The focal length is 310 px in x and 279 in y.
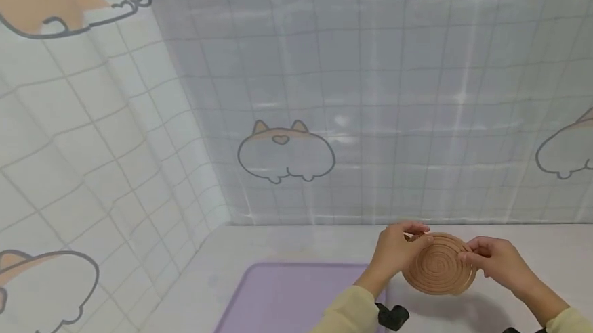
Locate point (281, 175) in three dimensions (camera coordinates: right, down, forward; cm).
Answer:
(-3.0, 2.3, 72.1)

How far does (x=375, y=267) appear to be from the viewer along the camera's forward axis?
0.427 metres

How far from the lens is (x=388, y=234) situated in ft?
1.522

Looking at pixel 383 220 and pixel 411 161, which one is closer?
pixel 411 161

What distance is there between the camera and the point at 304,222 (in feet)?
2.653

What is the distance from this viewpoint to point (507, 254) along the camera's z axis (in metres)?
0.402

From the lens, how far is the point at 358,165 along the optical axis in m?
0.665

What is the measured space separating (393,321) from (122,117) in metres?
0.531

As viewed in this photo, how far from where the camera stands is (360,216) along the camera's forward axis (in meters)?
0.748

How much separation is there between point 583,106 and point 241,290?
2.458 ft

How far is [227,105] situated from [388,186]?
0.379 metres

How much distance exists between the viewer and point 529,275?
1.216ft

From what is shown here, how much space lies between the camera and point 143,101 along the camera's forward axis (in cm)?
60.2

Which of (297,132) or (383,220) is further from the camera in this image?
(383,220)

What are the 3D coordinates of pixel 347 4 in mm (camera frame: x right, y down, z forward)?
(79, -274, 485)

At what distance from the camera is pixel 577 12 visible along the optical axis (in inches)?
16.12

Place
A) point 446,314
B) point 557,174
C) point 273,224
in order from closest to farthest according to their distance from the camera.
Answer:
point 446,314, point 557,174, point 273,224

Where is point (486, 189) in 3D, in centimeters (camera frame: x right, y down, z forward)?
(40.9, 5.5, 61.9)

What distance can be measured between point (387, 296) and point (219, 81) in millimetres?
549

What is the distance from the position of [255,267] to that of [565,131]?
703 mm

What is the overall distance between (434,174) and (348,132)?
209mm

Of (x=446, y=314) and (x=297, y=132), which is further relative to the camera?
(x=297, y=132)

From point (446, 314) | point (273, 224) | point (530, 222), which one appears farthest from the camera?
point (273, 224)
